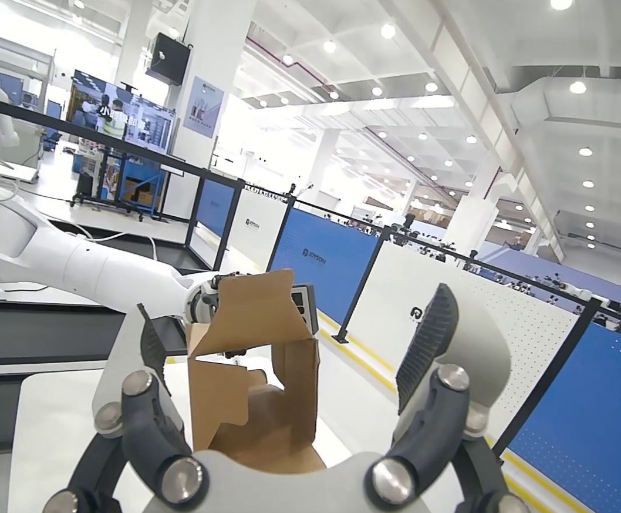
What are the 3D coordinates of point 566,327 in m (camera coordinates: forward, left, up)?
(1.474, -1.366, -0.380)

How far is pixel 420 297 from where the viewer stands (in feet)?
6.686

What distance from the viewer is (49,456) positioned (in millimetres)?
380

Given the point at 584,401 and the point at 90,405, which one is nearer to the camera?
the point at 90,405

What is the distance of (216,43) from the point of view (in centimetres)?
353.4

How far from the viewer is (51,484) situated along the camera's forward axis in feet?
1.139

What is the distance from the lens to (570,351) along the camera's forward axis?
4.749 feet

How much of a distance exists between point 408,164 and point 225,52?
495.6 centimetres

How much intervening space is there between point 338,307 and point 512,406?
4.740 ft

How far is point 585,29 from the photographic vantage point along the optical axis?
319.3cm

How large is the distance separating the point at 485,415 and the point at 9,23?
6611mm

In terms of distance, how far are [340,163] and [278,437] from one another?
740.8cm

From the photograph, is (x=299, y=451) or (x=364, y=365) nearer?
(x=299, y=451)

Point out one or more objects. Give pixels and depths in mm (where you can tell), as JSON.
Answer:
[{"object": "carton", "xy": [262, 375]}, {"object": "black cart", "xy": [20, 328], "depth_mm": 818}]

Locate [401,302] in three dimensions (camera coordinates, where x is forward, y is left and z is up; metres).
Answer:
(2.142, -0.677, -0.365)

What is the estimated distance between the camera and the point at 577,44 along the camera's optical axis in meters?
3.412

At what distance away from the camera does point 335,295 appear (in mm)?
2671

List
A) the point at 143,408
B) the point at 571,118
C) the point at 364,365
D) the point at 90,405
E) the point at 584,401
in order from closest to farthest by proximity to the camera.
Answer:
the point at 143,408, the point at 90,405, the point at 584,401, the point at 364,365, the point at 571,118
